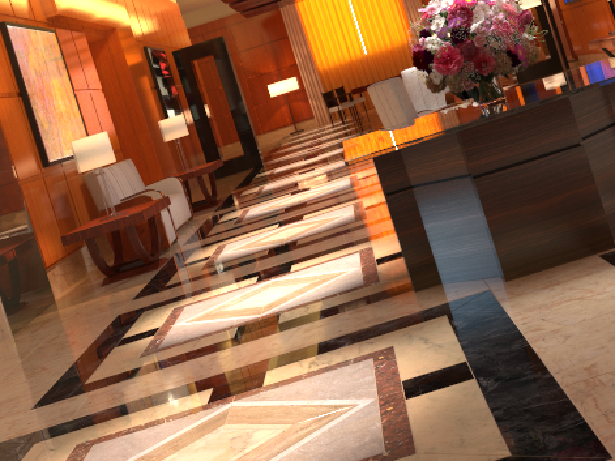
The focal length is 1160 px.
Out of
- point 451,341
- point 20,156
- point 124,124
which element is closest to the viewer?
point 451,341

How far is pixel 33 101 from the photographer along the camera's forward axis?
1117 centimetres

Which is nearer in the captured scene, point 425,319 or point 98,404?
point 425,319

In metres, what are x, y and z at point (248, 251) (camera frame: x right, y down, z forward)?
(-0.47, 0.16, 9.33)

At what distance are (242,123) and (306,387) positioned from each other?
16895 millimetres

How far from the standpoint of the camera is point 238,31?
3246cm

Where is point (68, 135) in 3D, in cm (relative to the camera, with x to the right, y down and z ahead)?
(-251, -100, 1217)

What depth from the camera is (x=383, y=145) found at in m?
5.27

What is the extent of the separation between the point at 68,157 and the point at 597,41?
6401 millimetres

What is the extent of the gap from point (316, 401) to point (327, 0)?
94.5 feet

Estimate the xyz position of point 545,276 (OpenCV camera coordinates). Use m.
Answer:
(1.04, 0.20, 5.13)

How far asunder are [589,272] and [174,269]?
530 centimetres

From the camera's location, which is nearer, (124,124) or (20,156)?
(20,156)

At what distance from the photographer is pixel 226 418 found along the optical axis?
4.51 metres

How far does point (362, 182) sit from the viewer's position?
1203 centimetres

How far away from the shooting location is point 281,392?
4.63m

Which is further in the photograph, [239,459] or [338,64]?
[338,64]

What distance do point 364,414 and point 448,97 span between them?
897 centimetres

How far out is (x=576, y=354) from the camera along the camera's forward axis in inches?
152

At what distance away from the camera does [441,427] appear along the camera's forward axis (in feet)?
11.8

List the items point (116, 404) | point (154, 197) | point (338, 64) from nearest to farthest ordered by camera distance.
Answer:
point (116, 404)
point (154, 197)
point (338, 64)

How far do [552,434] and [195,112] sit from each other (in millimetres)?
18416

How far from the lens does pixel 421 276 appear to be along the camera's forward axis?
566 centimetres
